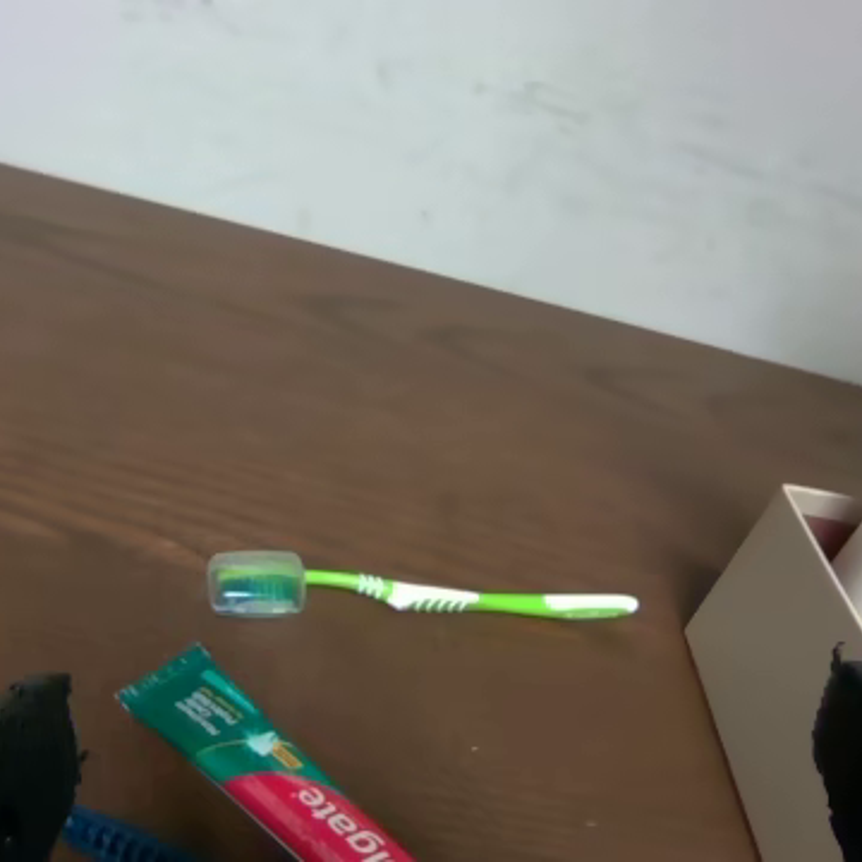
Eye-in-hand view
Q: remaining TCP advance to the green toothbrush seen at (259, 578)?
A: About 17.9 cm
Q: gripper pushed 30 cm where it points... still short of the red-green toothpaste tube seen at (183, 697)?
A: No
Q: Is the green toothbrush seen at (259, 578) left or right of the gripper, and by how much?
A: 6.8 cm left
Q: hmm, the red-green toothpaste tube seen at (183, 697)... left of my hand or right?
A: Left
